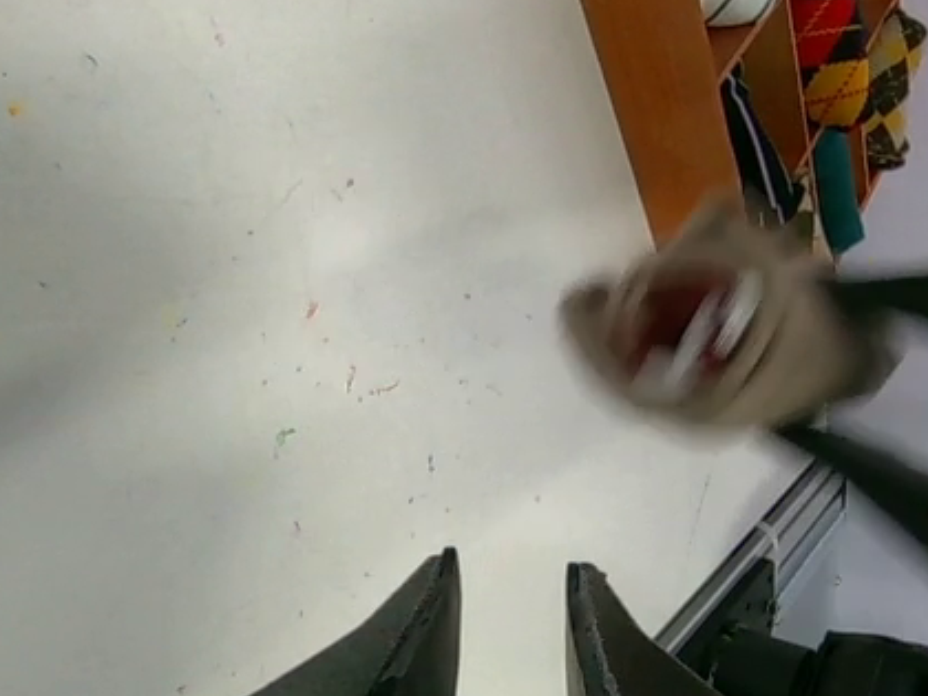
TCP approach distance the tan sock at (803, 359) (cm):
5.2
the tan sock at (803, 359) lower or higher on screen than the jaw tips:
higher
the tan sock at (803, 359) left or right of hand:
right
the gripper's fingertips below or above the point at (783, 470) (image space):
below
